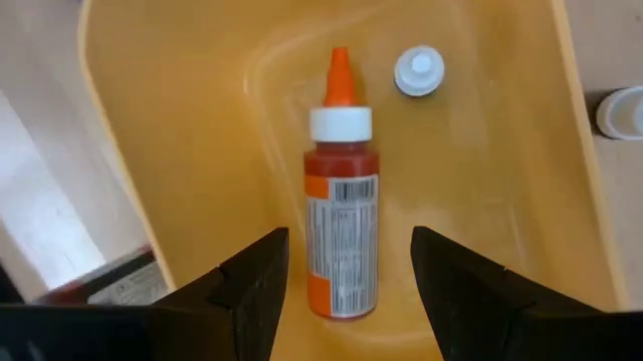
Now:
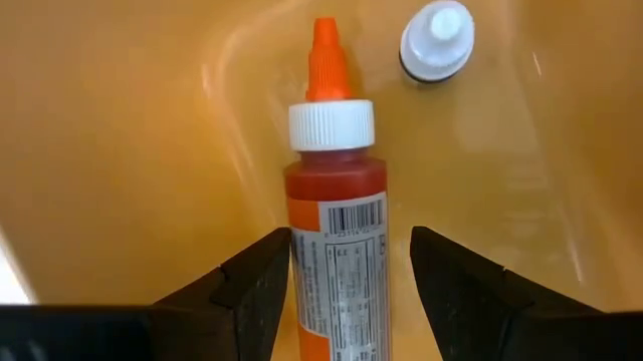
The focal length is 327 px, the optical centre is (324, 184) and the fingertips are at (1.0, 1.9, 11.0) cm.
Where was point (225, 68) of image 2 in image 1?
[261, 79]
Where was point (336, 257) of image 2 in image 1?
[339, 219]
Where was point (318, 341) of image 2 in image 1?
[322, 282]
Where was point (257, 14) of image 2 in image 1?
[288, 41]
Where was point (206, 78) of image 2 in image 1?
[246, 86]
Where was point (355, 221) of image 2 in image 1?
[354, 193]
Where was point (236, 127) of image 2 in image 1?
[267, 123]
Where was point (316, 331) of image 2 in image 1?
[321, 274]
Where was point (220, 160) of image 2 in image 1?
[252, 146]
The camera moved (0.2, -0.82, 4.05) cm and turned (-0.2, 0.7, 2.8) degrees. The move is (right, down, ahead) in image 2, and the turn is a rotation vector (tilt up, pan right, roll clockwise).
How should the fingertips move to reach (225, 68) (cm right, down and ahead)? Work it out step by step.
Match in image 1: (261, 79)
Lens distortion: small
With the camera's turn undone = (261, 79) rotated by (0.2, -0.7, -2.8) degrees = (252, 81)
Shift in x = 252 - 225 = 27 px
Pixels from centre = 252 - 324 = -72 px
Depth = (focal length * move right - pixels from centre * move ahead) / shift = (327 * 0.2 - (-72) * 4.05) / 27 = (65.4 - (-291.6)) / 27 = 357 / 27 = 13.2 cm
Right of the camera = (x - centre x) * depth / focal length = (225 - 324) * 13.2 / 327 = -4.0 cm
Down from the camera = (y - centre y) * depth / focal length = (68 - 184) * 13.2 / 327 = -4.7 cm
From the fingertips = (right, down, depth) - fingertips = (-4.0, -4.7, 13.2) - (1.0, 1.9, 11.0) = (-5.0, -6.6, 2.2) cm
Would the fingertips close on that exact spot? no
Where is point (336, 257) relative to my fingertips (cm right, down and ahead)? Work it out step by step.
Match in image 1: (339, 219)
Lens distortion: small
With the camera's turn undone = (339, 219) rotated by (0.2, -0.7, -2.8) degrees = (337, 217)
Shift in y = 217 - 257 = -40 px
Pixels from centre = 217 - 184 = 33 px
Depth = (focal length * move down - pixels from centre * move ahead) / shift = (327 * (-0.82) - 33 * 4.05) / (-40) = (-268.14 - 133.65) / (-40) = -401.79 / (-40) = 10.0 cm
Right of the camera = (x - centre x) * depth / focal length = (336 - 324) * 10.0 / 327 = 0.4 cm
Down from the camera = (y - centre y) * depth / focal length = (257 - 184) * 10.0 / 327 = 2.2 cm
From the fingertips = (right, down, depth) - fingertips = (0.4, 2.2, 10.0) - (1.0, 1.9, 11.0) = (-0.6, 0.3, -1.0) cm
Would the fingertips close on that exact spot? yes
